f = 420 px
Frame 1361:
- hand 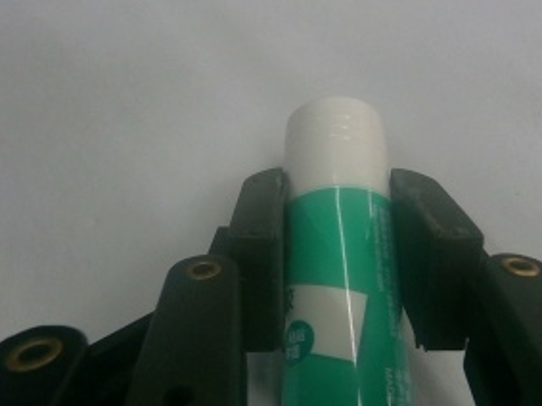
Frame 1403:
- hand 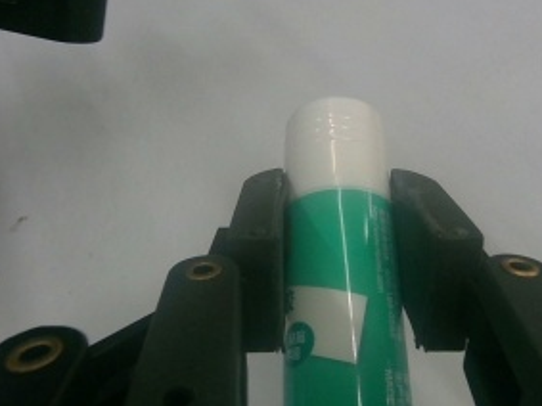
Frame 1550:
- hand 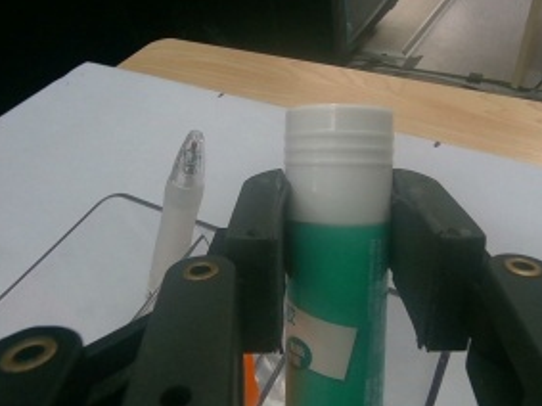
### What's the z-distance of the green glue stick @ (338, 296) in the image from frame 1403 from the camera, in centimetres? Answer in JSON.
{"value_cm": 6.9}

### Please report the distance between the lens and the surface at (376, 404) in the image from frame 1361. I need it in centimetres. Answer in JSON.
{"value_cm": 6.2}

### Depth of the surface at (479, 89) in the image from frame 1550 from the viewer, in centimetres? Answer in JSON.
{"value_cm": 143.4}

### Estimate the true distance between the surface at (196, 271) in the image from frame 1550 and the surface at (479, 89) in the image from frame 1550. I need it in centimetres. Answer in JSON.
{"value_cm": 161.7}

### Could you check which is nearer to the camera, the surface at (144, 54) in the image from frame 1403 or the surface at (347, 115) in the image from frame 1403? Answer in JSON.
{"value": "surface at (347, 115) in the image from frame 1403"}

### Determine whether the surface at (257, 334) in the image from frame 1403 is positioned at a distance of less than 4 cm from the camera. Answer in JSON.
{"value": false}

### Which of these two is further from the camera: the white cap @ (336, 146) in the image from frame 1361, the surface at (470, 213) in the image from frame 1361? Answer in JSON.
{"value": "surface at (470, 213) in the image from frame 1361"}

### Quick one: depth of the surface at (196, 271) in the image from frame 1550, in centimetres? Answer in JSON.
{"value_cm": 7.2}

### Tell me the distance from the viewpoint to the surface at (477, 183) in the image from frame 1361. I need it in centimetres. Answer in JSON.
{"value_cm": 11.5}

